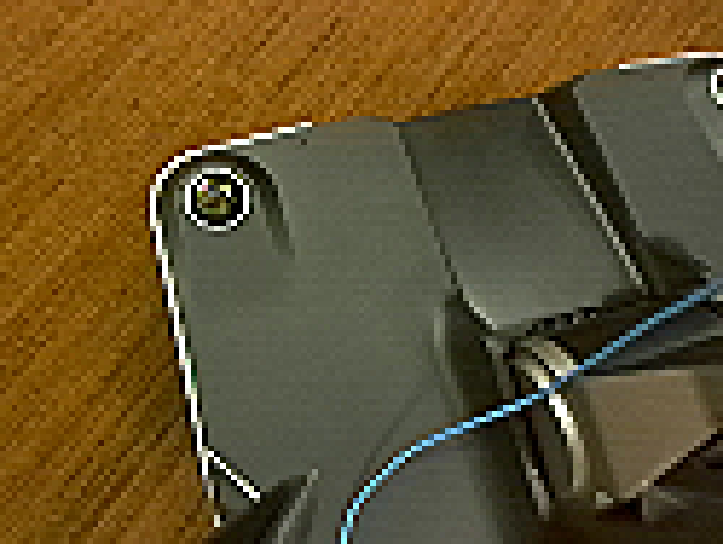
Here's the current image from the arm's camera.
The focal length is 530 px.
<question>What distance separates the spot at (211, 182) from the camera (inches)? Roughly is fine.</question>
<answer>17 in.</answer>
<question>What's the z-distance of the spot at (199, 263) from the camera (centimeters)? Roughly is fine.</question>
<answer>43 cm, roughly.</answer>
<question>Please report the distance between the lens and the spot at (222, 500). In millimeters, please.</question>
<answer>390 mm or so.</answer>
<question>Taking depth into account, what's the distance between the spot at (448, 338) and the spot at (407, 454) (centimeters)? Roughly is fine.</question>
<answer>About 10 cm.</answer>
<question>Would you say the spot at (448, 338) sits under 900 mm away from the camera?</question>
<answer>yes</answer>
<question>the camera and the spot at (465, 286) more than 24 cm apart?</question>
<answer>yes</answer>
